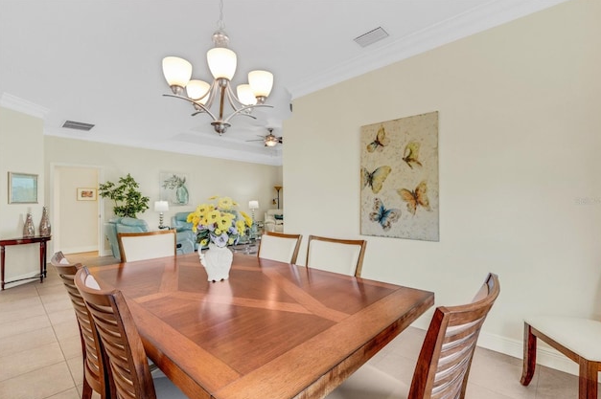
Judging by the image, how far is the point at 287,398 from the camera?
70cm

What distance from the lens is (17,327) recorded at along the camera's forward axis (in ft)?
9.11

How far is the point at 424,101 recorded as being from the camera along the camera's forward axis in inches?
104

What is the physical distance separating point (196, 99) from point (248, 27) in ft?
2.57

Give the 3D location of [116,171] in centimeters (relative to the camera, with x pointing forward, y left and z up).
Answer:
(642, 415, 62)

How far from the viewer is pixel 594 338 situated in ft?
5.09

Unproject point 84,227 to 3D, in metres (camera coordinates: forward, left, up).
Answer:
(7.17, 5.44, -0.70)

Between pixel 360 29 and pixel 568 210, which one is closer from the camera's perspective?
pixel 568 210

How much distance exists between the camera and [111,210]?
637 cm

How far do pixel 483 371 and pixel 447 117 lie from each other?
203cm

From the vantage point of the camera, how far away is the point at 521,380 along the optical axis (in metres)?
1.86

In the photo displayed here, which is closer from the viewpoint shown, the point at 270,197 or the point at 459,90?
the point at 459,90

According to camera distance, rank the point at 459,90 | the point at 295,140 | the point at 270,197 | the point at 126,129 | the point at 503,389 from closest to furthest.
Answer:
the point at 503,389
the point at 459,90
the point at 295,140
the point at 126,129
the point at 270,197

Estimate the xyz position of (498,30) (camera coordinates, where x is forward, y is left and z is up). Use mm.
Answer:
(2275, -1603, 1369)

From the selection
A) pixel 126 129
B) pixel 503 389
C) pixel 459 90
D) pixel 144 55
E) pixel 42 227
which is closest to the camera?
pixel 503 389

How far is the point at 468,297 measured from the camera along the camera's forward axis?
2393 mm

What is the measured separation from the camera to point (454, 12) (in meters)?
2.34

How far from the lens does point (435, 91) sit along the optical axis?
257cm

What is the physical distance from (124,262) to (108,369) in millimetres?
1250

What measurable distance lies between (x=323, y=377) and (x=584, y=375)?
153 centimetres

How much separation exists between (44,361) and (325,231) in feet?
8.91

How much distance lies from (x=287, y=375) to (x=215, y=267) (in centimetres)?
104
